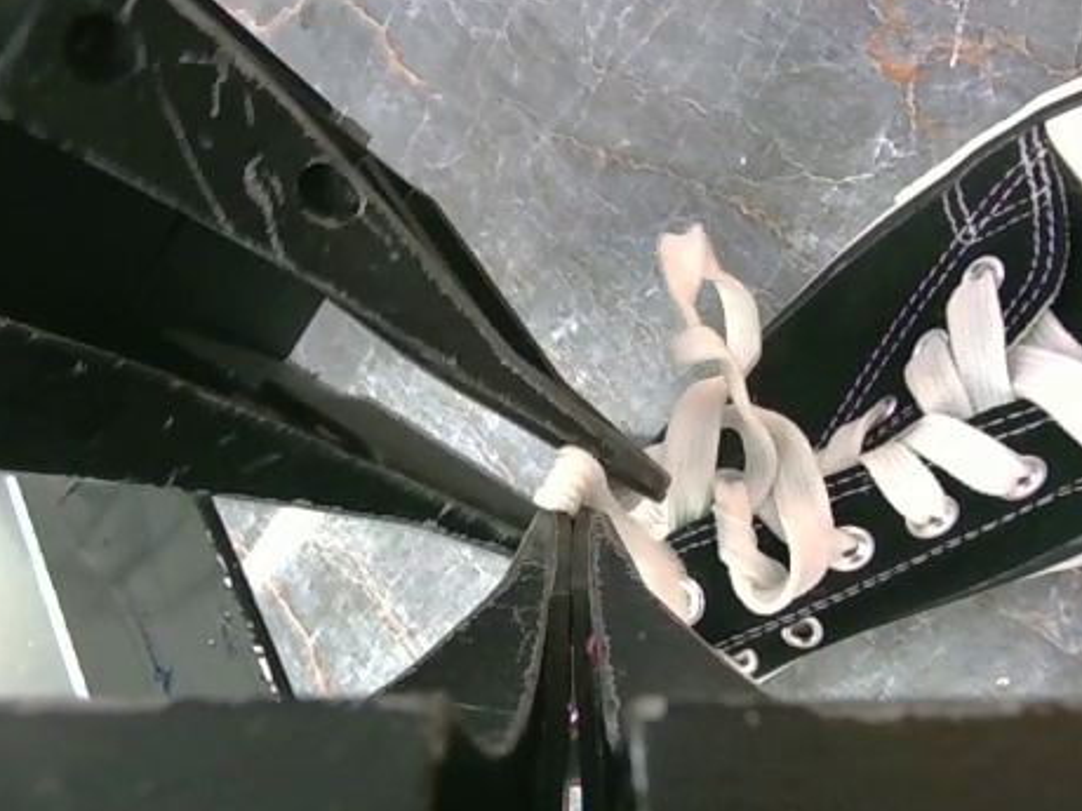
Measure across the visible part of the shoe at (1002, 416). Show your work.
Actual size ≈ 8.6 cm
Edges: (913, 186), (1060, 567)
Size in pixels = √((1060 − 913)² + (567 − 186)²) = 408 px
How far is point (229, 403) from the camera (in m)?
0.131
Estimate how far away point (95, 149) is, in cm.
10.0
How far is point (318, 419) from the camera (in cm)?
15.0
